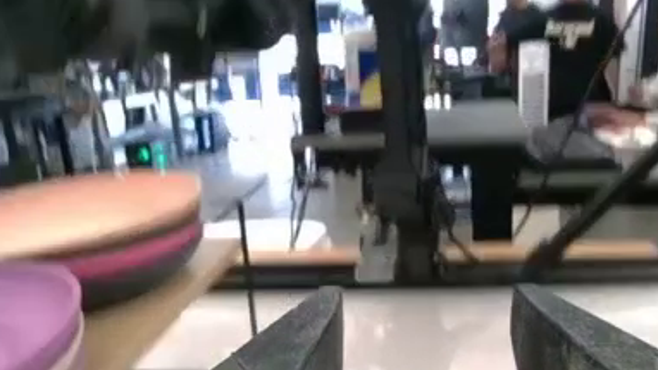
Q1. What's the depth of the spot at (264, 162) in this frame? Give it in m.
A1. The spot at (264, 162) sits about 4.768 m away.

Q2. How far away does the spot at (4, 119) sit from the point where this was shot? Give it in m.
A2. 3.648 m from the camera.

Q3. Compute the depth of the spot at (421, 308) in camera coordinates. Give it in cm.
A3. 65.4 cm, roughly.

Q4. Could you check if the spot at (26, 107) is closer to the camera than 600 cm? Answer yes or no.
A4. yes

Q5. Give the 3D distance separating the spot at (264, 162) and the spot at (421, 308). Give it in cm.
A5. Roughly 417.6 cm in a straight line.

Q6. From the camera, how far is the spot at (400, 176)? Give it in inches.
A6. Its depth is about 26.8 in.

